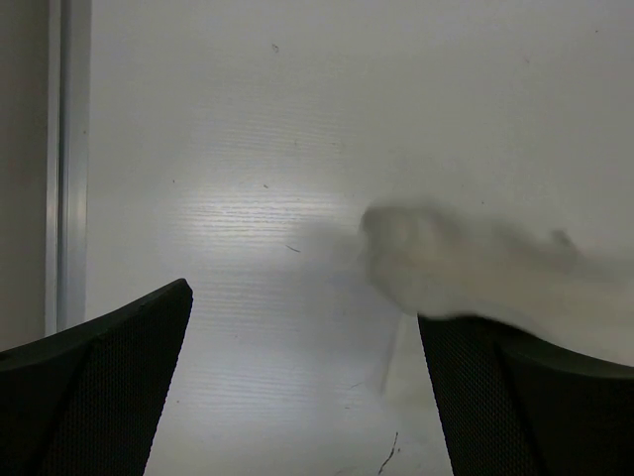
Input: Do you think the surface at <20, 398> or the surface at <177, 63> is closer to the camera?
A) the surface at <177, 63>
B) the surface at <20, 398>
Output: B
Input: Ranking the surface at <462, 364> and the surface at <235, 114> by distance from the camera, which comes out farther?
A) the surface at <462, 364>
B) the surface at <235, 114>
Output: B
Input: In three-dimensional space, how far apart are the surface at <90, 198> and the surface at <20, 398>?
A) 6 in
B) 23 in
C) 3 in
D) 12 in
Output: D
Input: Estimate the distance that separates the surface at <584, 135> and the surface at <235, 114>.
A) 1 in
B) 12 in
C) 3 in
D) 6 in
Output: B
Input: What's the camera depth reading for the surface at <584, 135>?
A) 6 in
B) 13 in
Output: B
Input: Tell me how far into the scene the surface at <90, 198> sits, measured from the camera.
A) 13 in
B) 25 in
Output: A
